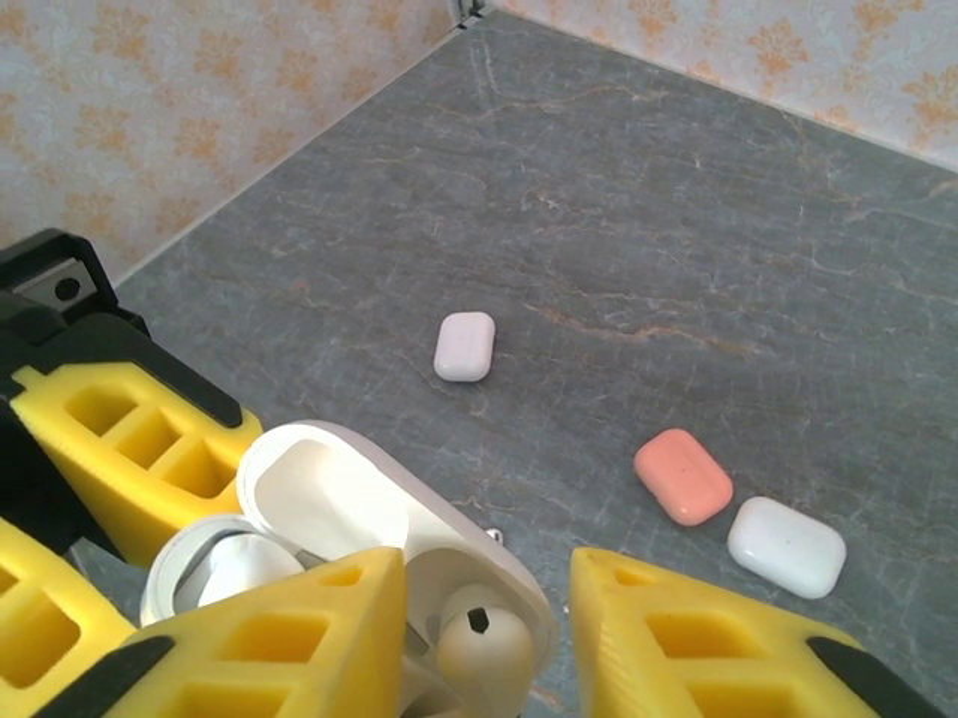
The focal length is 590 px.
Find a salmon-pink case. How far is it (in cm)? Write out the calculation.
Position in the image: (681, 476)
Edge pixels: (653, 438), (715, 515)
Apparent size = sqrt((715 - 653)^2 + (515 - 438)^2) = 99 px
Actual size: about 5.9 cm
Depth = focal length * actual size / apparent size = 590 * 5.9 / 99 = 35.2 cm
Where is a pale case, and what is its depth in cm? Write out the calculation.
Position in the image: (466, 344)
Edge pixels: (438, 343), (493, 350)
Apparent size = sqrt((493 - 438)^2 + (350 - 343)^2) = 55 px
Actual size: about 4.4 cm
Depth = focal length * actual size / apparent size = 590 * 4.4 / 55 = 47.2 cm
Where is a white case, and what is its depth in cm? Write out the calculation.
Position in the image: (786, 546)
Edge pixels: (770, 580), (803, 514)
Apparent size = sqrt((803 - 770)^2 + (580 - 514)^2) = 74 px
Actual size: about 4.3 cm
Depth = focal length * actual size / apparent size = 590 * 4.3 / 74 = 34.3 cm
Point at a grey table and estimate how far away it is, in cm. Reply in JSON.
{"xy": [629, 196], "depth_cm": 52.8}
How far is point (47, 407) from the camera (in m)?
0.11
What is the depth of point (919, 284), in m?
0.43
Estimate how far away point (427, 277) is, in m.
0.52
